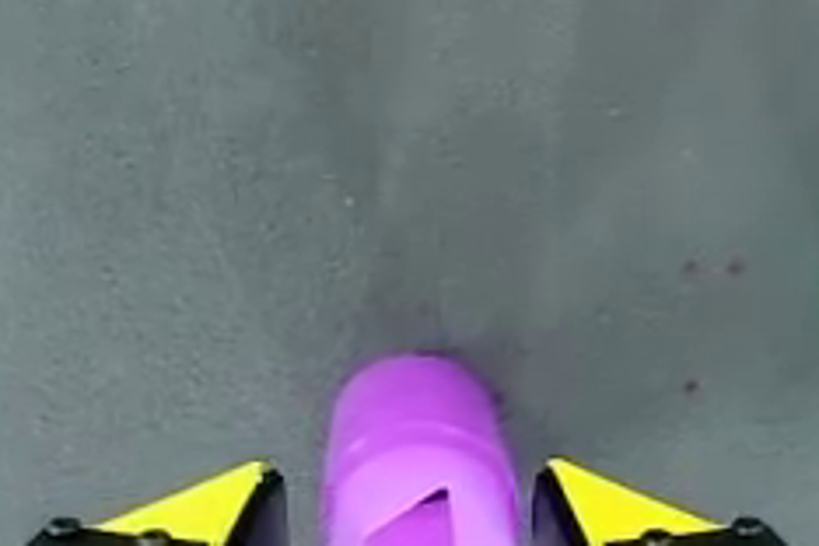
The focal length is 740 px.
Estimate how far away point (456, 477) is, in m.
0.10
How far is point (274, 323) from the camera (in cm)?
15.9
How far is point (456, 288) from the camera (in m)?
0.16
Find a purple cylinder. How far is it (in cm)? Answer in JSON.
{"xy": [421, 484], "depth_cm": 10.4}
